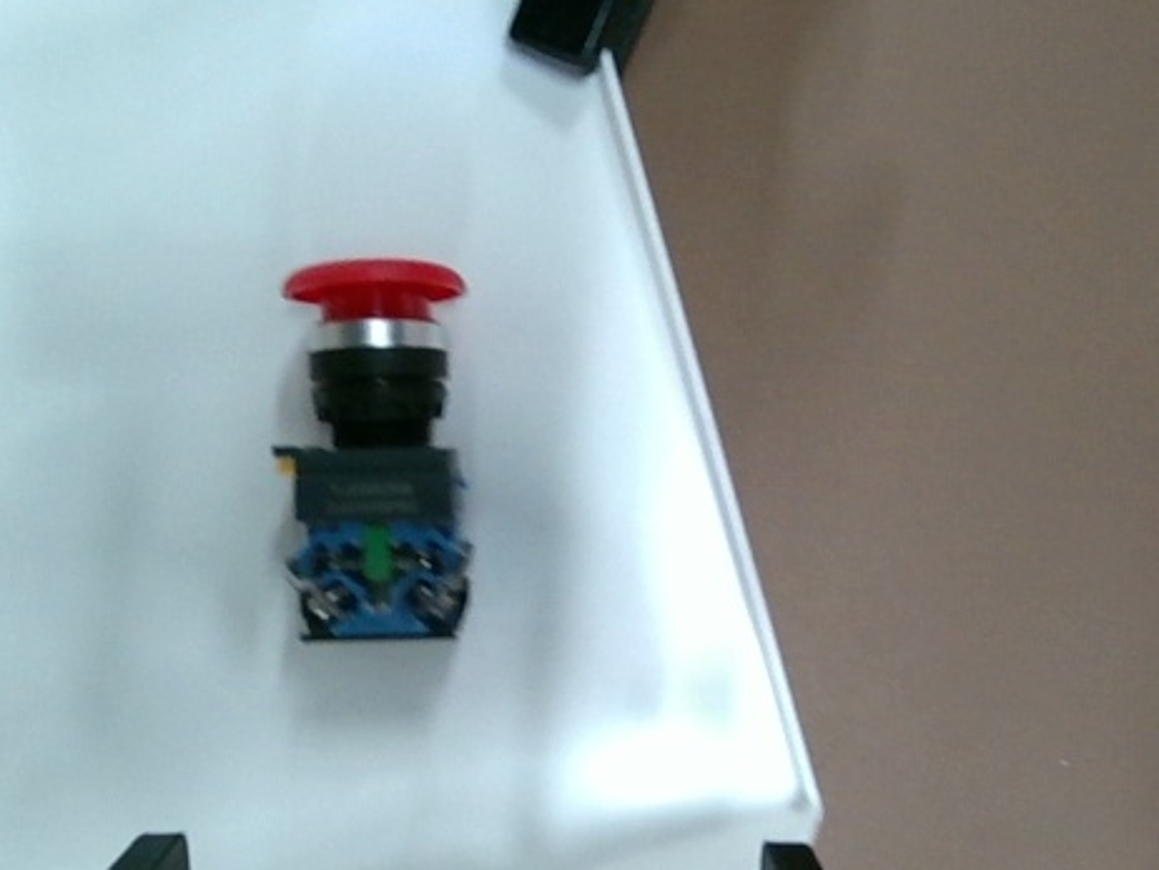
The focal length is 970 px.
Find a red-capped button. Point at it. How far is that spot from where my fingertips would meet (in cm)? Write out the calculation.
Where the fingertips would meet: pixel (484, 866), depth ≈ 16.4 cm
Red-capped button: pixel (354, 289), depth ≈ 20.7 cm
Forward = object depth − fingertip depth = 20.7 − 16.4 = 4.3 cm
Right of the fingertips ≈ -3.0 cm
Down from the fingertips ≈ -10.7 cm
Straight-line distance = √(forward² + right² + down²) = √(4.3² + (-3.0)² + (-10.7)²) = 11.9 cm
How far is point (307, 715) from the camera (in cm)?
23.8
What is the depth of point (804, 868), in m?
0.136
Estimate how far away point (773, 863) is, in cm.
14.0
